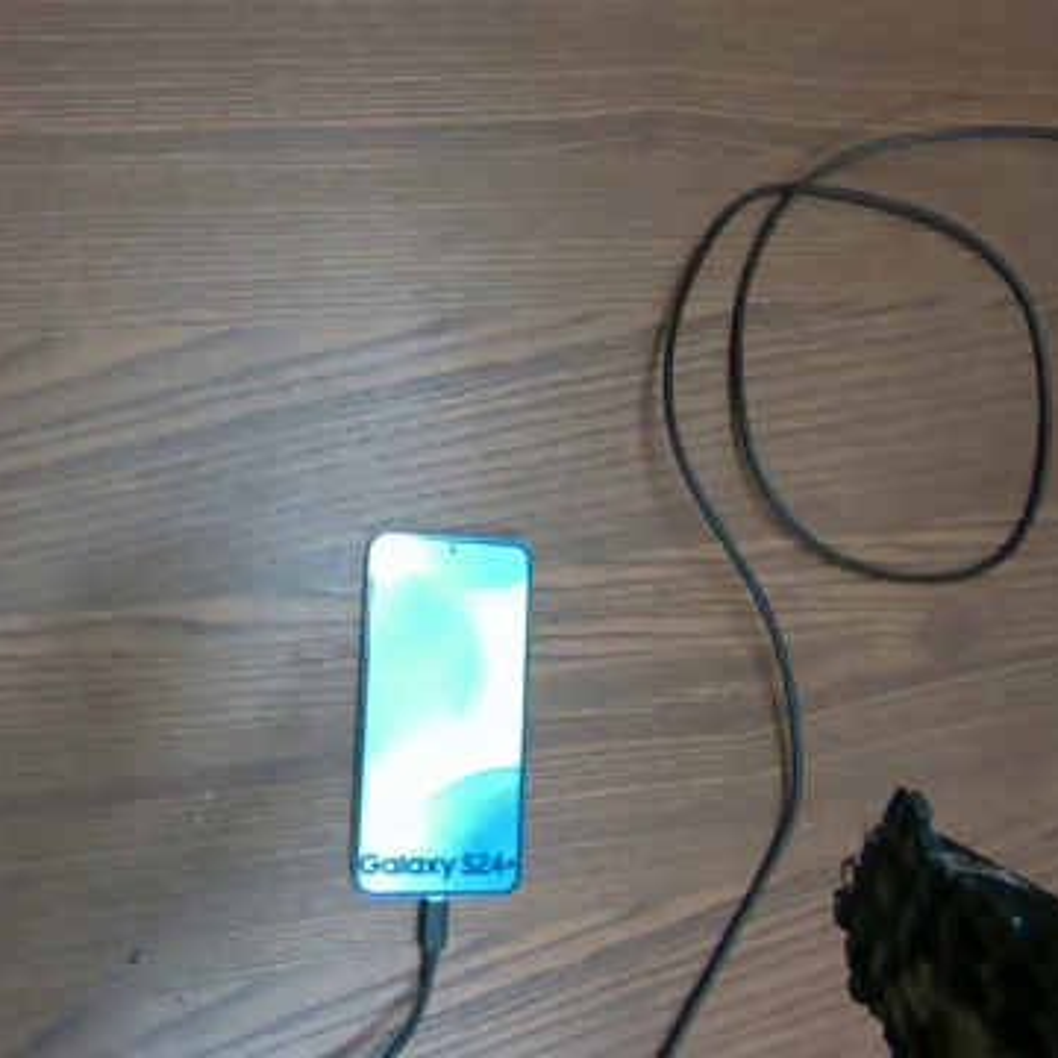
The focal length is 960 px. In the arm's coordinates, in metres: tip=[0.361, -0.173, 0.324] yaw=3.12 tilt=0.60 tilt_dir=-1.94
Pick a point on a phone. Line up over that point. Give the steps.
Phone: pixel (448, 583)
Where the gripper would land: (242, 683)
Offset right in the picture ≈ 0.090 m
Offset up in the picture ≈ 0.046 m
Picture right, in the arm's axes = (cos(yaw), sin(yaw)) = (cos(3.12), sin(3.12)) = (-1.000, 0.022)
Picture up, in the arm's axes = (-sin(yaw), cos(yaw)) = (-0.022, -1.000)
Move = offset right × picture right + offset up × picture up = 0.090 × (-1.000, 0.022) + 0.046 × (-0.022, -1.000) = (-0.091, -0.044) m
New position = tip + move = (0.361, -0.173) + (-0.091, -0.044) = (0.270, -0.217) m
Distance to move = √((-0.091)² + (-0.044)²) = 0.101 m
Lined up already (within 0.02 m)? 0.101 ≥ 0.02, so no
